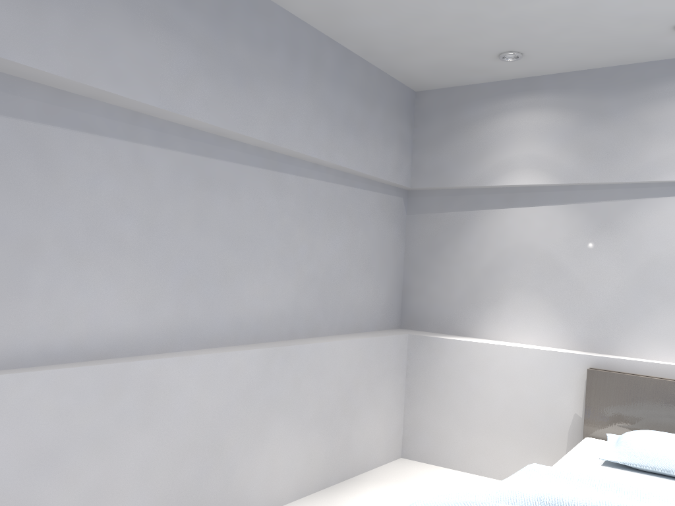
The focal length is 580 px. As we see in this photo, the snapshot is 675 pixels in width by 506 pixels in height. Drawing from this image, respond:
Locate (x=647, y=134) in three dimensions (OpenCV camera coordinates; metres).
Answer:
(1.92, -0.73, 3.62)

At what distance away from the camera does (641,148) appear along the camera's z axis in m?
3.64

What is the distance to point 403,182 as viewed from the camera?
442cm

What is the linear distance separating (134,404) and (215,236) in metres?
0.92

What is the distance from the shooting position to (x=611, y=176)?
372cm

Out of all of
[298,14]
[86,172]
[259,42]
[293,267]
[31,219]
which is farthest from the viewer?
[293,267]

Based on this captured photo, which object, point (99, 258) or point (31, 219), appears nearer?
point (31, 219)

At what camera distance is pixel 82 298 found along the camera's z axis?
7.99ft

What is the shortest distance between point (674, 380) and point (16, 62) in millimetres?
3630

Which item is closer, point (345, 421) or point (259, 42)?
point (259, 42)

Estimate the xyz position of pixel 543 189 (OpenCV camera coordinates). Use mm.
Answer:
(1422, -439, 4035)

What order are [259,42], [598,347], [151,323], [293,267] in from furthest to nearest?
1. [598,347]
2. [293,267]
3. [259,42]
4. [151,323]

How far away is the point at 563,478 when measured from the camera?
258 centimetres

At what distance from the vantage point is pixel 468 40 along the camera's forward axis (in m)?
3.48

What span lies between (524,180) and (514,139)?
1.00ft

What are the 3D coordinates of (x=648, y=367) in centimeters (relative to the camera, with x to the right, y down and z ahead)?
(187, 69, 351)

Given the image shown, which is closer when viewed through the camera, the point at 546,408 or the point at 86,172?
the point at 86,172

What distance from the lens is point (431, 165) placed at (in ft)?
14.5

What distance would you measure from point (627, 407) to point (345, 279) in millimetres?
1895

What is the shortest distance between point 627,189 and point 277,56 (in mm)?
2344

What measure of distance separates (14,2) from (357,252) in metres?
2.58

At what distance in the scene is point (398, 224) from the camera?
14.9 ft

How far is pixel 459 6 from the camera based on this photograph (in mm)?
3048
